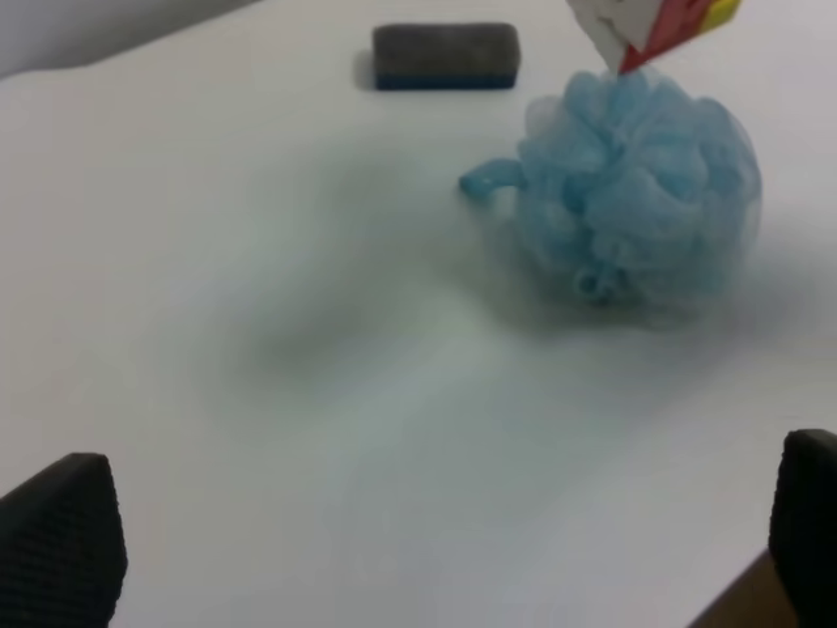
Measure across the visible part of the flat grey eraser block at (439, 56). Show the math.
True size ≈ 11.2 cm
Opposite edges: (372, 56), (519, 56)
Apparent size = 519 - 372 = 147 px
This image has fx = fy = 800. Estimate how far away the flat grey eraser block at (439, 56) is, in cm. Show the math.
Distance from the camera = focal length * true size / apparent size = 800 * 11.2 / 147 = 61.0 cm
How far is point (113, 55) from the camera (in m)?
0.671
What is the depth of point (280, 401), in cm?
44.2
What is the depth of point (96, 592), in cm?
11.2
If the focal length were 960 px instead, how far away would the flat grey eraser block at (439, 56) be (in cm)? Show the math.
Distance from the camera = focal length * true size / apparent size = 960 * 11.2 / 147 = 73.1 cm
